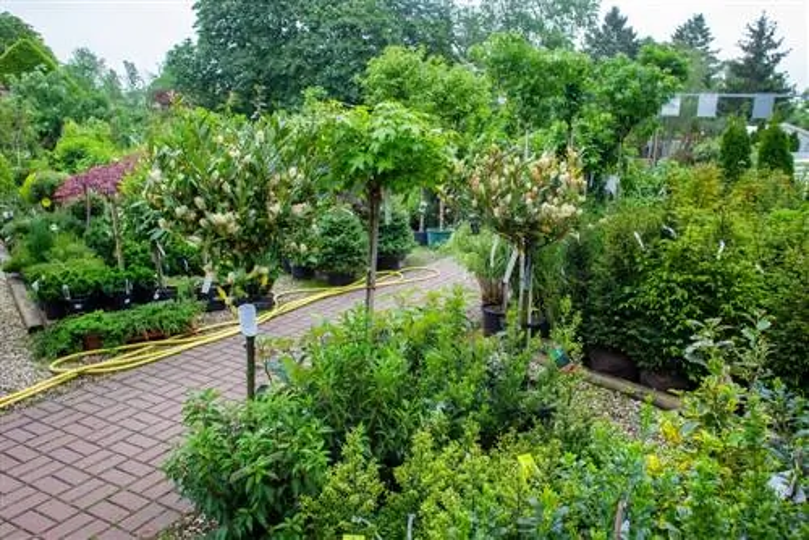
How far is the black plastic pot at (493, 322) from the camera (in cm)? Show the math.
Endpoints: (493, 304), (493, 334)
Actual span ≈ 25.6 cm
Span in the image = 334 - 304 = 30 px
Focal length ≈ 600 px
Depth = focal length * actual span / span in the image = 600 * 25.6 / 30 = 512.0 cm
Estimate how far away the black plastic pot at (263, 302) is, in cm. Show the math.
Endpoints: (252, 302), (274, 296)
Actual span ≈ 22.5 cm
Span in the image = sqrt((274 - 252)^2 + (302 - 296)^2) = 23 px
Depth = focal length * actual span / span in the image = 600 * 22.5 / 23 = 587.0 cm
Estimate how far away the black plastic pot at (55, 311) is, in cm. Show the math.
Endpoints: (41, 307), (66, 307)
Actual span ≈ 21.7 cm
Span in the image = 66 - 41 = 25 px
Depth = focal length * actual span / span in the image = 600 * 21.7 / 25 = 520.8 cm
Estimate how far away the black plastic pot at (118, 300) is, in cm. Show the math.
Endpoints: (106, 301), (131, 301)
Actual span ≈ 22.3 cm
Span in the image = 131 - 106 = 25 px
Depth = focal length * actual span / span in the image = 600 * 22.3 / 25 = 535.2 cm
